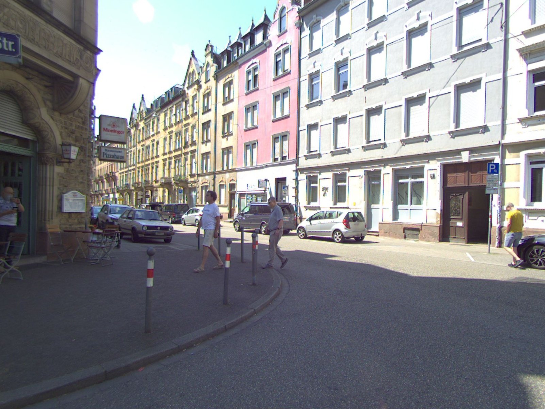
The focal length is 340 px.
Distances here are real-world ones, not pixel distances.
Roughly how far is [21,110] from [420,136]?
16.6 meters

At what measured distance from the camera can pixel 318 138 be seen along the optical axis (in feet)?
76.9

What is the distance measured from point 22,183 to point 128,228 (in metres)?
6.49

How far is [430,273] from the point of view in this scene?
25.8 ft

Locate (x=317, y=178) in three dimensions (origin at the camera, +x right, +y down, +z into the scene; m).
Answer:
(3.18, -1.75, 23.46)

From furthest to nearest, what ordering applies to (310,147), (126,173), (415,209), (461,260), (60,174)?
(126,173)
(310,147)
(415,209)
(461,260)
(60,174)

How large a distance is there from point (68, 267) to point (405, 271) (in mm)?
7665

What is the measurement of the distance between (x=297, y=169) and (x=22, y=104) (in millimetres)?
19028

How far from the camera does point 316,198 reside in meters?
23.5

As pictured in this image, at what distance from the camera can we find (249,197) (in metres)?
30.8

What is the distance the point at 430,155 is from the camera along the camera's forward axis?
1702 centimetres

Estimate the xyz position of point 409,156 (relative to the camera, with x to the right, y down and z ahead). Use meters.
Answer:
(7.35, -2.44, 17.93)

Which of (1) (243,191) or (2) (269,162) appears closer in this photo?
(2) (269,162)

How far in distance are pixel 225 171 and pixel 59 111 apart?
25.5 meters

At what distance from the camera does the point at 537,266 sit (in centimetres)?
943

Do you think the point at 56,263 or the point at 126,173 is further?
the point at 126,173

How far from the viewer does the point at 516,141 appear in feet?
46.2

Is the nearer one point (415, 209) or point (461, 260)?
point (461, 260)

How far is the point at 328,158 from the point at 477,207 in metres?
9.31

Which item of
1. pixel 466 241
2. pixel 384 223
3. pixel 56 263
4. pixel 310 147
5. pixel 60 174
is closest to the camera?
pixel 56 263

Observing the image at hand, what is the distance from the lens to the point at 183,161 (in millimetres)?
43396

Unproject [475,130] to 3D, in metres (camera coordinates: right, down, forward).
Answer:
(9.30, -3.27, 15.37)

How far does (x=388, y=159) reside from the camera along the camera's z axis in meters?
18.9
